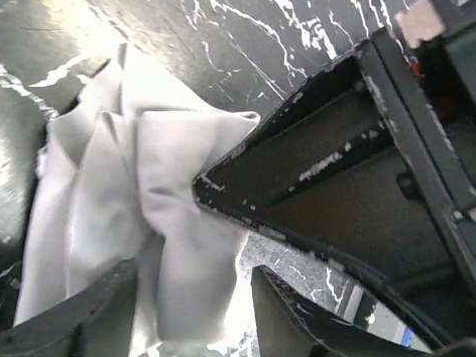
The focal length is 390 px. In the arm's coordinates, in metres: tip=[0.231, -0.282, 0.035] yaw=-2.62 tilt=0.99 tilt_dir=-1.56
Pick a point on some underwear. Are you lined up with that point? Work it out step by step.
Underwear: pixel (149, 205)
Where the gripper would land if lowered vertically: (196, 274)
Offset right in the picture ≈ -0.013 m
Offset up in the picture ≈ 0.026 m
Picture right, in the arm's axes = (cos(yaw), sin(yaw)) = (cos(-2.62), sin(-2.62)) = (-0.867, -0.498)
Picture up, in the arm's axes = (-sin(yaw), cos(yaw)) = (0.498, -0.867)
Move = offset right × picture right + offset up × picture up = -0.013 × (-0.867, -0.498) + 0.026 × (0.498, -0.867) = (0.024, -0.016) m
New position = tip + move = (0.231, -0.282) + (0.024, -0.016) = (0.255, -0.298) m
Distance to move = √(0.024² + (-0.016)²) = 0.029 m
Lined up (within 0.02 m)? 0.029 ≥ 0.02, so no
